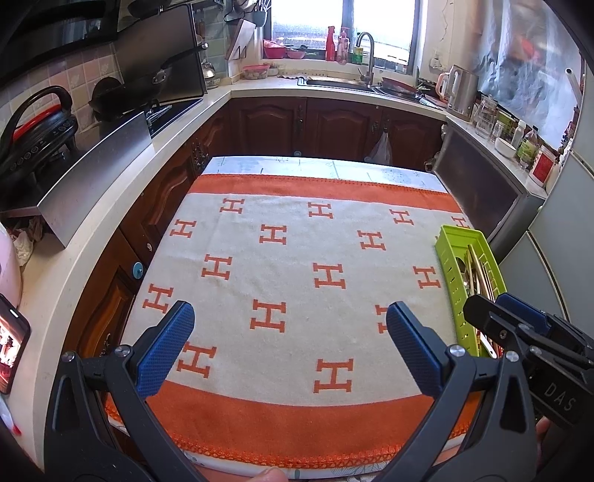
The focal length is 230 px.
**i need the depth for pixel (202, 408)
Round it. Reply in plain English.**
That's 20 cm.

**i need the depth for pixel (212, 274)
Round it. Reply in plain English.**
That's 34 cm.

**i need the depth for pixel (208, 208)
Round it. Reply in plain English.**
That's 44 cm.

**i need the depth for pixel (215, 44)
Round it. Reply in plain English.**
That's 80 cm.

**i need the depth for pixel (345, 116)
Round it. Reply in plain English.**
That's 94 cm.

**i need the depth for pixel (318, 211)
Round it. Reply in plain English.**
That's 44 cm.

**Pixel (262, 114) — depth? Round it. Reply in plain English.**
Around 95 cm.

**Distance of pixel (212, 274) relative to pixel (202, 408)? Round it. Reply in plain English.**
It's about 20 cm.

